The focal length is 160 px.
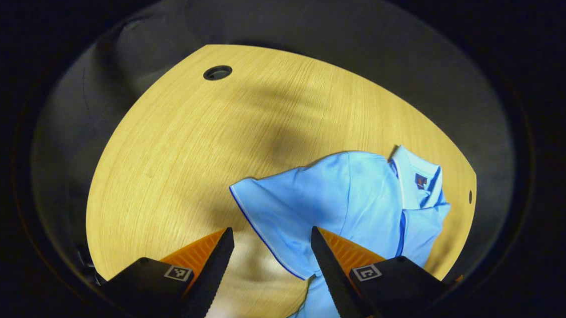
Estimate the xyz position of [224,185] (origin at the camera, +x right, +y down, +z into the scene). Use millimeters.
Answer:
(-75, 38, 193)

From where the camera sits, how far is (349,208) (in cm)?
19.0

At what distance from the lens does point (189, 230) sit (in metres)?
0.162

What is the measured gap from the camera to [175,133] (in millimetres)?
208

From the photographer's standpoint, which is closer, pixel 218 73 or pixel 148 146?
pixel 148 146

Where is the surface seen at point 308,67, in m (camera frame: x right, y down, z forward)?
(0.062, -0.234, 0.303)

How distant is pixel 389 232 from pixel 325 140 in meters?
0.199

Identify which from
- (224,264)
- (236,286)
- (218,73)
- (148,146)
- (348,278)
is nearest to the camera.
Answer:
(348,278)

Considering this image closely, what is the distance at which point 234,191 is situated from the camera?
179 millimetres

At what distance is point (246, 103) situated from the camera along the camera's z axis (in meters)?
0.243

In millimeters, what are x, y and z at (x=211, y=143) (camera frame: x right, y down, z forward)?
(-101, -26, 211)

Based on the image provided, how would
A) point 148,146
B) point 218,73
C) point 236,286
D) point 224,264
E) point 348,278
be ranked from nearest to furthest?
1. point 348,278
2. point 224,264
3. point 236,286
4. point 148,146
5. point 218,73

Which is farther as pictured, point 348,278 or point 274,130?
point 274,130

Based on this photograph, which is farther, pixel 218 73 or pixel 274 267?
pixel 218 73

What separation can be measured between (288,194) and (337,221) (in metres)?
0.076

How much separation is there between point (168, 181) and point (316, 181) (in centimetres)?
20.3

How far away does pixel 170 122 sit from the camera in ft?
0.700

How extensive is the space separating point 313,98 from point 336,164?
14.4cm

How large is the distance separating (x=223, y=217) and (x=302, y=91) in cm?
26.7

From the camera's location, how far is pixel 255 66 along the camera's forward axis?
0.285 metres

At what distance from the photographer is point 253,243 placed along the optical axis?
6.70 inches

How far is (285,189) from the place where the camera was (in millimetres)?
189

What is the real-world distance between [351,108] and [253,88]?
0.609ft
